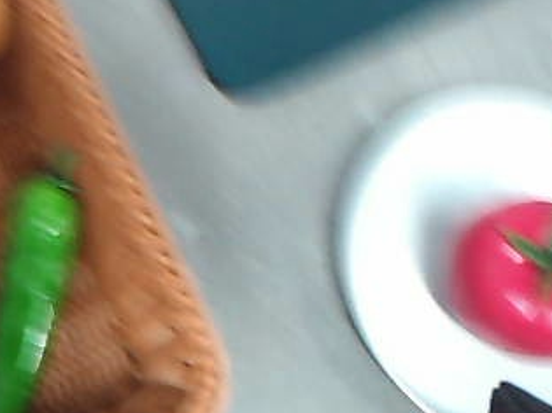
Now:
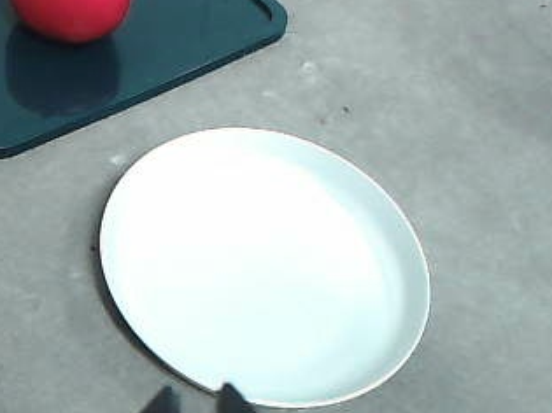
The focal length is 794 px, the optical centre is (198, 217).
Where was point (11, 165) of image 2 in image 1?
[261, 114]
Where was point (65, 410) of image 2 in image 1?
[292, 401]
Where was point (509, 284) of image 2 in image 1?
out of view
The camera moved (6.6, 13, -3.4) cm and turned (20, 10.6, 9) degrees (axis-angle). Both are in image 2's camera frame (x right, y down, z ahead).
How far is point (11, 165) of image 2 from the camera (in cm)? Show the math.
Match in image 1: (261, 114)
Lens distortion: small
With the camera's turn undone = (261, 114) rotated by (-20, -10.6, -9) degrees = (118, 397)
Disparity in y = 397 - 165 = 232 px
Pixels from centre = 397 - 217 = 180 px
Depth = (focal length * move down - pixels from centre * move ahead) / disparity = (794 * 13 - 180 * (-3.4)) / 232 = (10322 - (-612)) / 232 = 10934 / 232 = 47.1 cm
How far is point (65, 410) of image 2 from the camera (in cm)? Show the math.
Match in image 1: (292, 401)
Lens distortion: small
With the camera's turn undone = (292, 401) rotated by (-20, -10.6, -9) degrees = (203, 721)
Disparity in y = 721 - 410 = 311 px
Pixels from centre = 721 - 217 = 504 px
Depth = (focal length * move down - pixels from centre * move ahead) / disparity = (794 * 13 - 504 * (-3.4)) / 311 = (10322 - (-1713.6)) / 311 = 12035.6 / 311 = 38.7 cm
